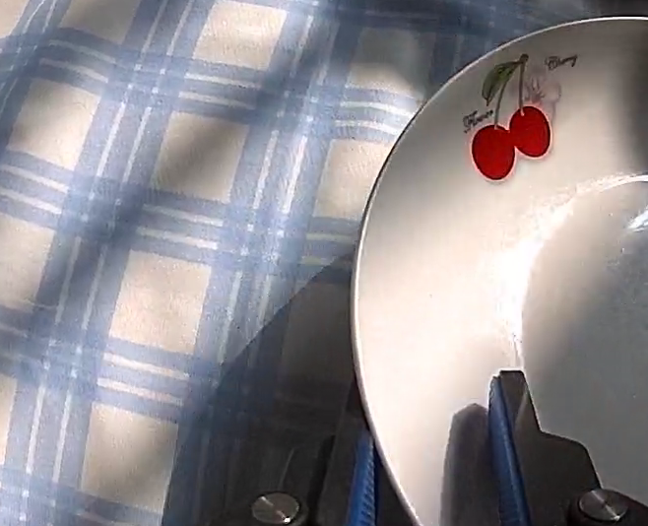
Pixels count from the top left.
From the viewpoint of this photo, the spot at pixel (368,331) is 11.8 centimetres away.
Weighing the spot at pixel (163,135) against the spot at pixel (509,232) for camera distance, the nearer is the spot at pixel (509,232).
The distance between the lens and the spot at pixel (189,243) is 19.3 centimetres.
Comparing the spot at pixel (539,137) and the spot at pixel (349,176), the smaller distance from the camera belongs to the spot at pixel (539,137).
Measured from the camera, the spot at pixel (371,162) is 20.0 centimetres away.
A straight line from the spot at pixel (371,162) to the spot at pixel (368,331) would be 9.4 centimetres long.
